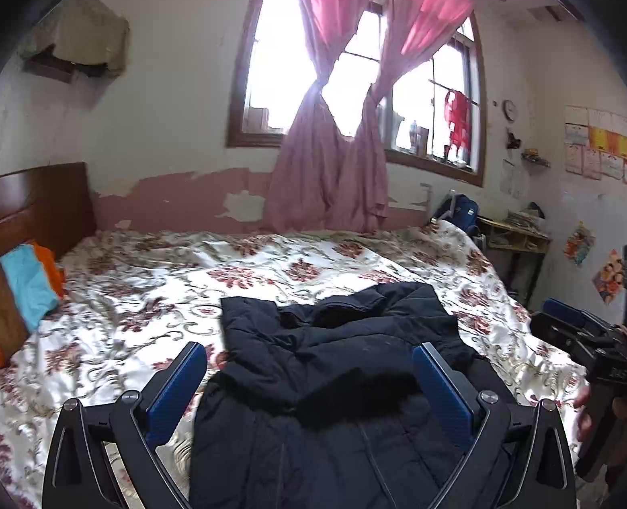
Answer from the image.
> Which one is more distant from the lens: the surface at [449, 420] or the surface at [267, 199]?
the surface at [267, 199]
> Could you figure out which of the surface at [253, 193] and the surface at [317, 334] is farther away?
the surface at [253, 193]
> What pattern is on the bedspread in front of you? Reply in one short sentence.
It has a pattern of flowers and curling, leafy stems.
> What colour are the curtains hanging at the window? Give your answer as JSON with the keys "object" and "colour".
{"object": "curtains", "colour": "pink"}
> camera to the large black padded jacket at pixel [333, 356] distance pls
0.37 m
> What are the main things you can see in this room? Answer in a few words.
Bed, jacket, headboard, curtains, window, desk, backpack, wall clock
